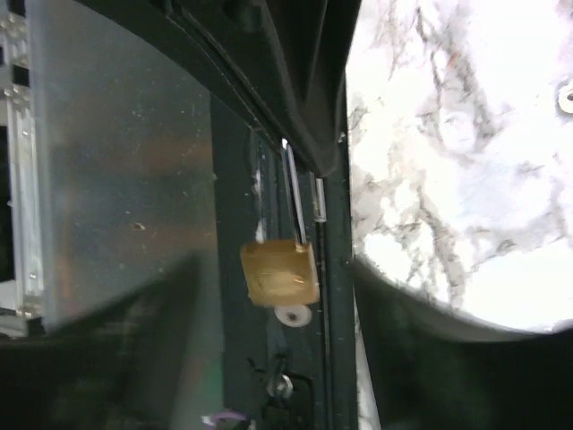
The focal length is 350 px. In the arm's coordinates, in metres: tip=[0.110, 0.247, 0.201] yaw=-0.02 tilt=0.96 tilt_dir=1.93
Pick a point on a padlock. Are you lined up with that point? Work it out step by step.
Padlock: pixel (279, 268)
Going straight down, the gripper lands at: (274, 263)
Error right in the image ≈ 0.004 m
Error up in the image ≈ -0.001 m
Image right, in the arm's axes = (cos(yaw), sin(yaw)) = (cos(-0.02), sin(-0.02)) = (1.000, -0.020)
Image up, in the arm's axes = (-sin(yaw), cos(yaw)) = (0.020, 1.000)
Move = error right · image right + error up · image up = 0.004 · (1.000, -0.020) + (-0.001) · (0.020, 1.000) = (0.004, -0.001) m
Target = tip + move = (0.110, 0.247) + (0.004, -0.001) = (0.114, 0.246) m
Length of the move = √(0.004² + (-0.001)²) = 0.004 m
Lined up (within 0.02 m)? 0.004 < 0.02, so yes
